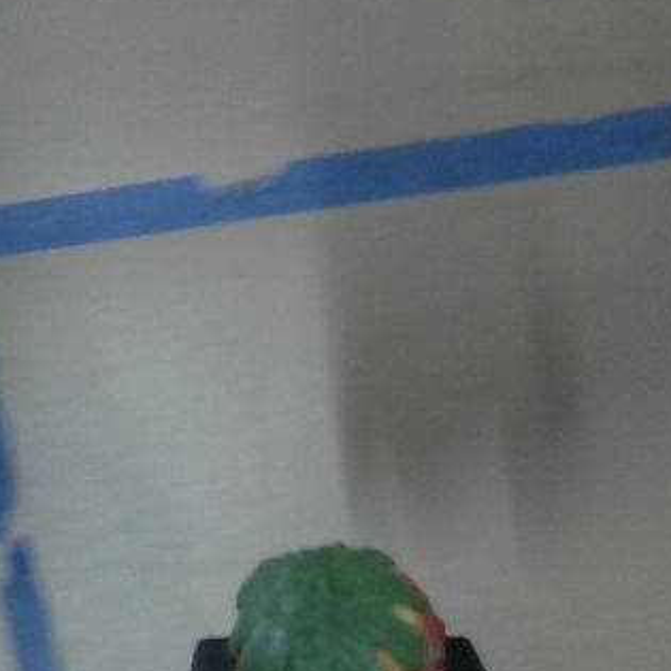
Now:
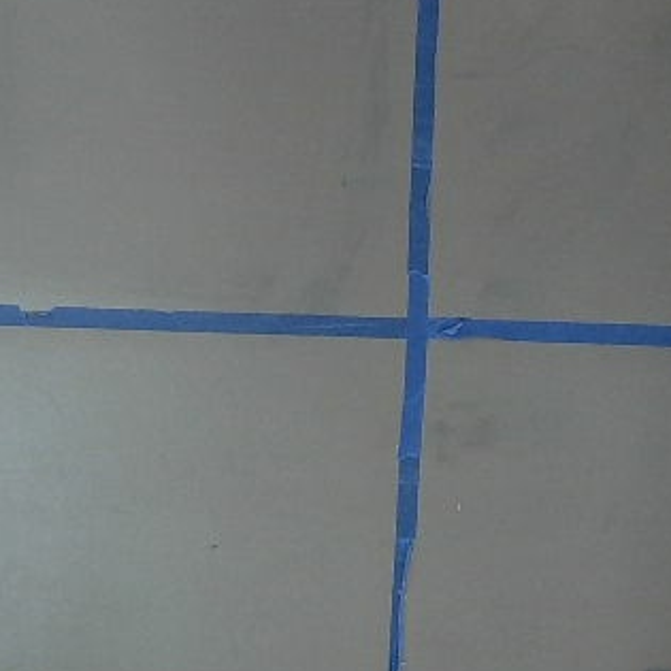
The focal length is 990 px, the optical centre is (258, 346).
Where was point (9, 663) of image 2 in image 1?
out of view
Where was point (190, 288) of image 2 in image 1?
[631, 49]
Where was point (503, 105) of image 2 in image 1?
out of view
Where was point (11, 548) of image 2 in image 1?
out of view
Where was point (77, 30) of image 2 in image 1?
out of view
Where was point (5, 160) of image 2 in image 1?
out of view
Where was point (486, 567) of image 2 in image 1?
out of view
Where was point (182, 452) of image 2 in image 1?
[654, 463]
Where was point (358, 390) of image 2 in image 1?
out of view
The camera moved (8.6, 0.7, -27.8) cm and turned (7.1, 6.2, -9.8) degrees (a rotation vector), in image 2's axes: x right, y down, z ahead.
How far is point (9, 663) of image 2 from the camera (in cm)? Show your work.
Same point in image 1: out of view, so can't triangulate
Depth by eye ≈ 47.9 cm
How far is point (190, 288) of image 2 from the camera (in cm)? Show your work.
Same point in image 1: (631, 49)
Lens distortion: small
Without the rotation = (631, 49) rotated by (-7.1, -6.2, 9.8) degrees = (538, 240)
Shift in x = 538 − 190 = 348 px
Pixels from centre = 538 − 258 = 280 px
Depth = (focal length × move right − pixels from centre × move ahead) ÷ shift = (990 × 8.6 − 280 × (-27.8)) ÷ 348 = (8514 − (-7784)) ÷ 348 = 16298 ÷ 348 = 46.8 cm
